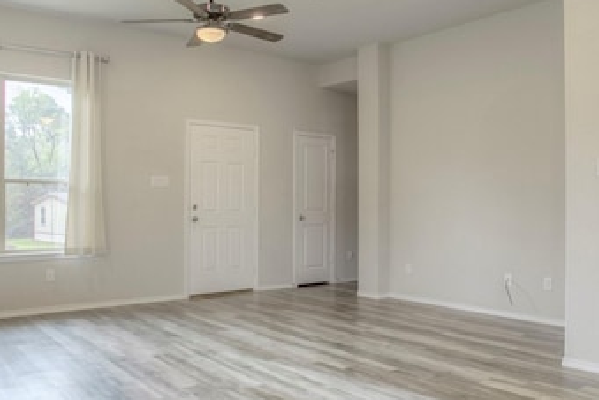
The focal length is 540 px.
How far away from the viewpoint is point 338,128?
807cm

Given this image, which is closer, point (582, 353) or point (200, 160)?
point (582, 353)

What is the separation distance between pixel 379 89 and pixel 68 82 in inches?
139

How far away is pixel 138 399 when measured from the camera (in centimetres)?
311

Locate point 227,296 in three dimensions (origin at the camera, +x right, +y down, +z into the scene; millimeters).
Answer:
(-887, 1179, 6651)

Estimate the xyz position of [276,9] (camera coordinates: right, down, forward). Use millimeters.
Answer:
(-169, -1396, 4010)

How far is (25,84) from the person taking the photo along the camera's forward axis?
5.51 m

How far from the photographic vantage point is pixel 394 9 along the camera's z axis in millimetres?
5479

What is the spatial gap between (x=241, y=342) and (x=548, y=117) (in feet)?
11.7

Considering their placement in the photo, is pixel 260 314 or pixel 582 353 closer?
pixel 582 353

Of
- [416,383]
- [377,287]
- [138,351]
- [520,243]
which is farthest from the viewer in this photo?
[377,287]

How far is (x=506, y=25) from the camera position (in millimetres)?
5577

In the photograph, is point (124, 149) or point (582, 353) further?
point (124, 149)

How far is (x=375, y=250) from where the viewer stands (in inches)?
262

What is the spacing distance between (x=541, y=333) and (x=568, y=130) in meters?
1.91

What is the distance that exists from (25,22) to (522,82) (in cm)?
502

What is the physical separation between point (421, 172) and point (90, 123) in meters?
3.71

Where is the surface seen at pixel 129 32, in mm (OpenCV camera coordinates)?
(-1889, -1858, 6057)

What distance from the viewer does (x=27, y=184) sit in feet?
18.1

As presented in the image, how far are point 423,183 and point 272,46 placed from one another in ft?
8.21

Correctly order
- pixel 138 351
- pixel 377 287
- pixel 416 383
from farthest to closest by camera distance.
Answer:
pixel 377 287, pixel 138 351, pixel 416 383

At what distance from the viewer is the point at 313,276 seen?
7.75 meters

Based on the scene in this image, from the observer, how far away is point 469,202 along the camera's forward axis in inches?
233
